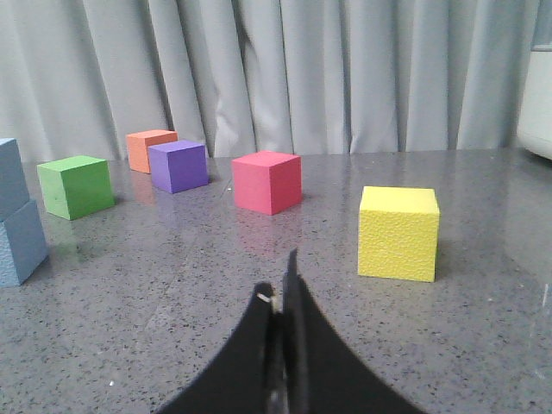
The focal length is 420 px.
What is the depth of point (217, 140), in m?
0.80
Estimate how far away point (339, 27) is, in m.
0.70
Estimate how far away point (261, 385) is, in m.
0.07
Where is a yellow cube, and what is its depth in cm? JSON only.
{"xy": [398, 233], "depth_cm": 33.4}
